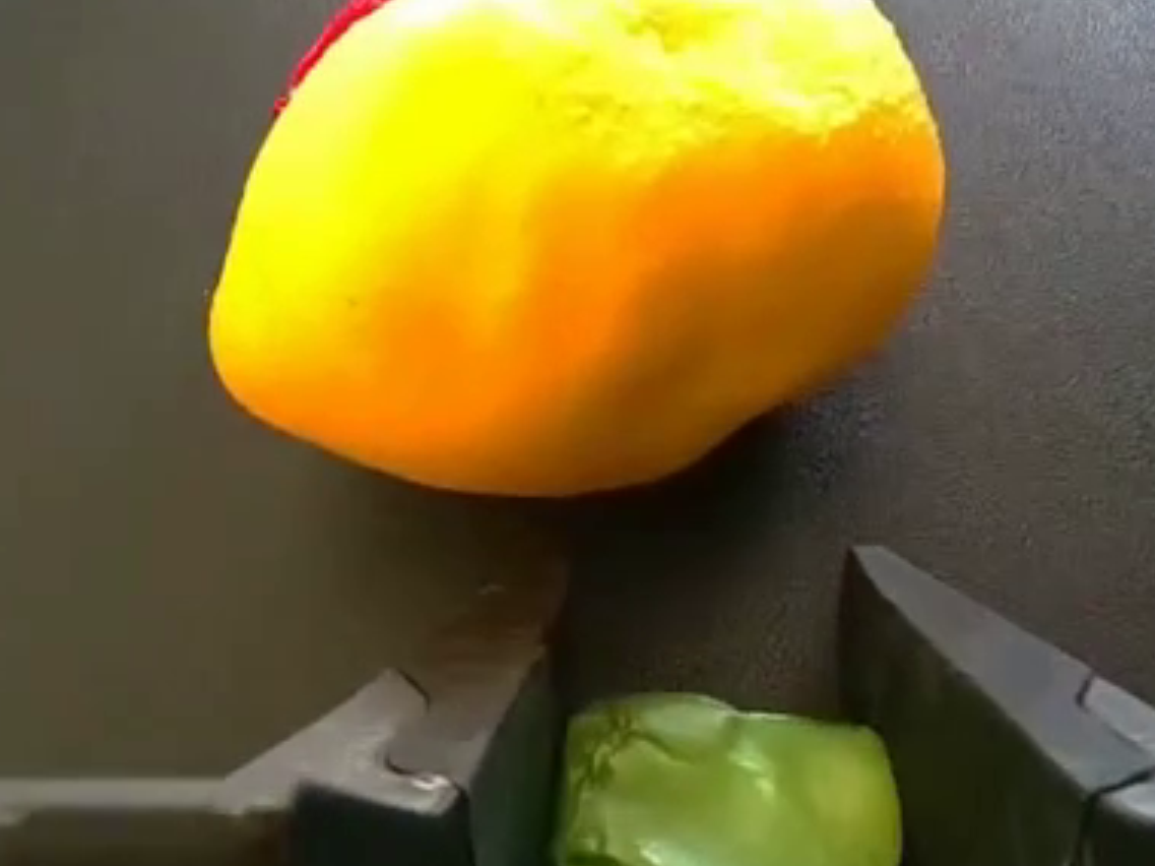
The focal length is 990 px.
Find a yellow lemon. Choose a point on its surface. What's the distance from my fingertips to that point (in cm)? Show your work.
Where the fingertips would meet: at (716, 594), depth ≈ 11.0 cm
Yellow lemon: at (586, 239), depth ≈ 8.3 cm
Forward = object depth - fingertip depth = 8.3 - 11.0 = -2.7 cm
Right of the fingertips ≈ -1.3 cm
Down from the fingertips ≈ -3.4 cm
Straight-line distance = sqrt(forward^2 + right^2 + down^2) = sqrt((-2.7)^2 + (-1.3)^2 + (-3.4)^2) = 4.5 cm
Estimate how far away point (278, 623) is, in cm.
11.7
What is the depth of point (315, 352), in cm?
9.0
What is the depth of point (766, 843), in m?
0.088
